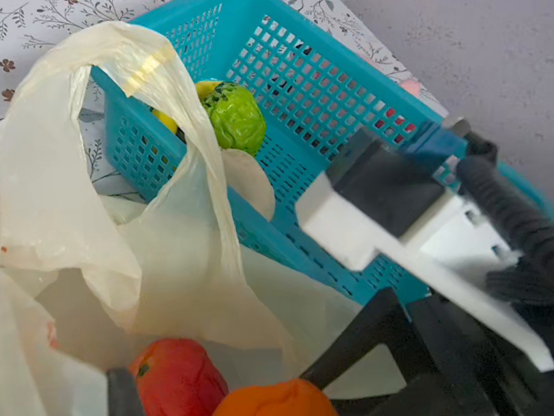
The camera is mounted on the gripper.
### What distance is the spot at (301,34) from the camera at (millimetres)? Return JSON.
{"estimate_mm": 488}

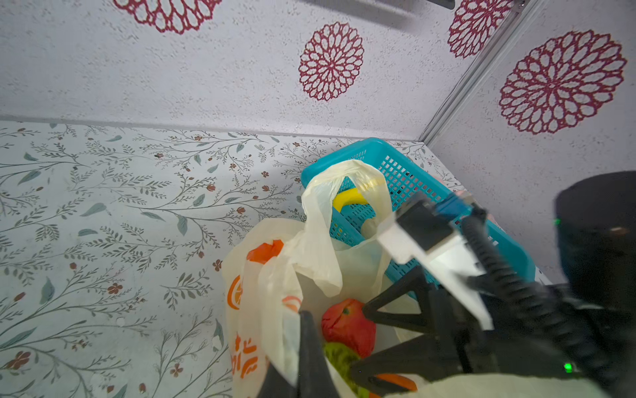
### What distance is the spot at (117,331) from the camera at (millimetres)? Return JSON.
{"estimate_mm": 259}

